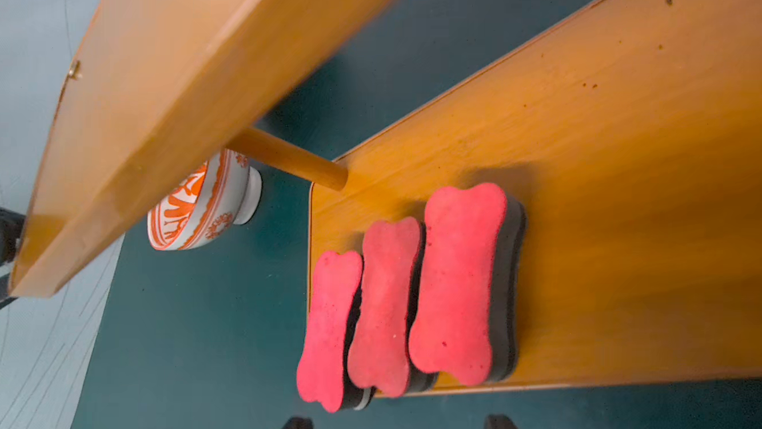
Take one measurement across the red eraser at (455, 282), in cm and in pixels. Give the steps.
Physical size ≈ 3.6 cm
Edge pixels: (420, 280), (514, 286)
Size in the image = √((514 - 420)² + (286 - 280)²) = 94 px
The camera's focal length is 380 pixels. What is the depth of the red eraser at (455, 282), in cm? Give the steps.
Distance from the camera = focal length · physical size / size in the image = 380 · 3.6 / 94 = 14.6 cm
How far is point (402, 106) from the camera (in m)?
0.239
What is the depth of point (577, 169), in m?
0.151
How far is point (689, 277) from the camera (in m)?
0.119
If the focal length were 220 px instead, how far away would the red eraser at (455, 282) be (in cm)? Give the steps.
Distance from the camera = focal length · physical size / size in the image = 220 · 3.6 / 94 = 8.4 cm
